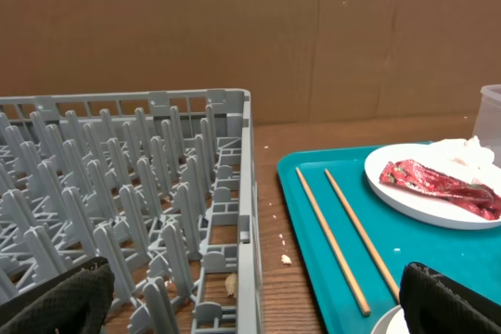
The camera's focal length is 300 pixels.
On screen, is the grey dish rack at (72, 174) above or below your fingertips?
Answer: The grey dish rack at (72, 174) appears above the fingertips in the picture.
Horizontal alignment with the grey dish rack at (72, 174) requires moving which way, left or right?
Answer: Should be left.
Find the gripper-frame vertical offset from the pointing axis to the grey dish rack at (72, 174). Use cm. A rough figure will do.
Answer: It's 11 centimeters down in the gripper's frame.
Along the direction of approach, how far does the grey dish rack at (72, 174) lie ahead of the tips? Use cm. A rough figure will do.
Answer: About 28 centimeters, forward only.
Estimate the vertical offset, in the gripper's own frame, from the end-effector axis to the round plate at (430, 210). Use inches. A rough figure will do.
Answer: It's 5 inches down.
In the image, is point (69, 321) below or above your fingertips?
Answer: Point (69, 321) appears below the fingertips in the image.
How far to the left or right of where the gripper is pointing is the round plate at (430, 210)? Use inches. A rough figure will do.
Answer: Close to 8 inches right.
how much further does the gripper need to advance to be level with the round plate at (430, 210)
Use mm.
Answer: 230 millimeters in the pointing direction.
